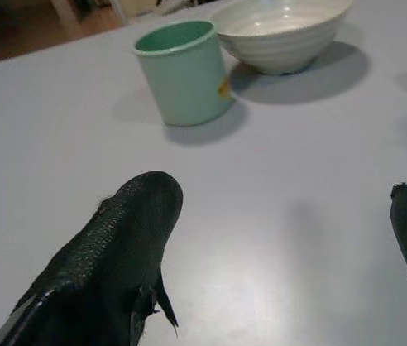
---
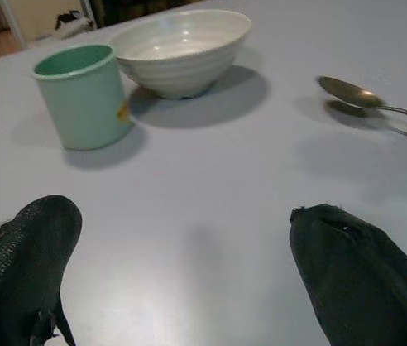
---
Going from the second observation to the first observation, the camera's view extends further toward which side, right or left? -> left
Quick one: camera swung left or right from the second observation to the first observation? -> left
